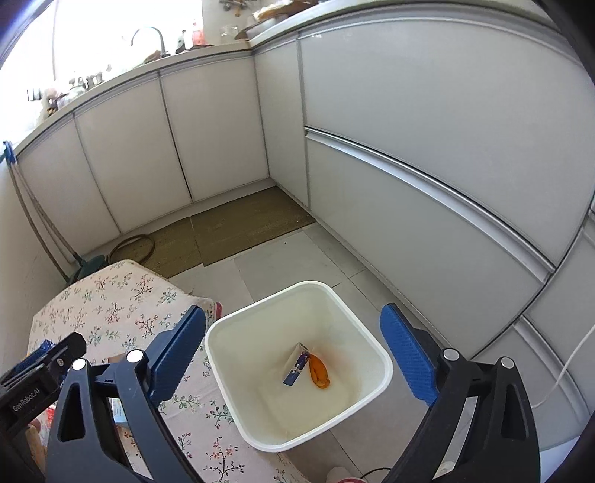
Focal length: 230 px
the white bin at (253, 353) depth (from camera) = 0.422 meters
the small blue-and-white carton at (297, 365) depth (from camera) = 0.477 meters
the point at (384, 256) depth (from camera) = 0.565 meters
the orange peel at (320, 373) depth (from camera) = 0.479 meters
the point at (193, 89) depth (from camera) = 0.705 meters
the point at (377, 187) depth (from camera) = 0.491 meters
